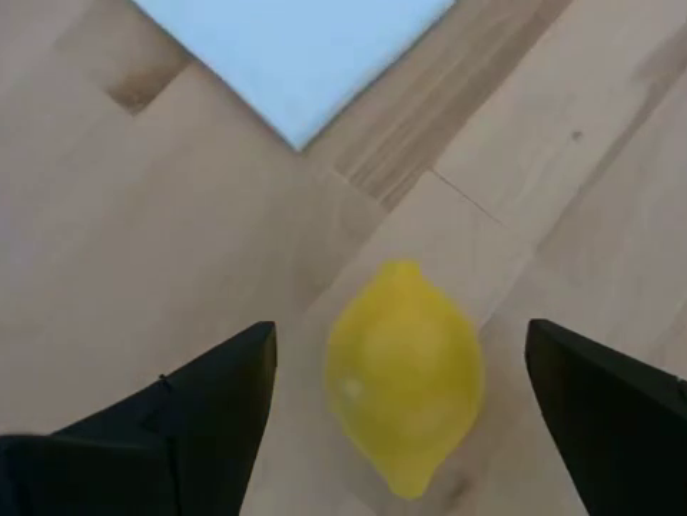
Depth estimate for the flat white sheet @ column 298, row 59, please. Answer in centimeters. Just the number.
16.6
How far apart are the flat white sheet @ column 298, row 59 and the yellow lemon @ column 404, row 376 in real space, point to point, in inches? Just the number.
4.6
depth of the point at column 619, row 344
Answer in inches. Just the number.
5.8
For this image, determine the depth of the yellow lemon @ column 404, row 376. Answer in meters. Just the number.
0.111
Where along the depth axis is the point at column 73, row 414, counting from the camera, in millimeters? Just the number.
151
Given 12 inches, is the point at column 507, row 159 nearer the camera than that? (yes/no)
Yes.
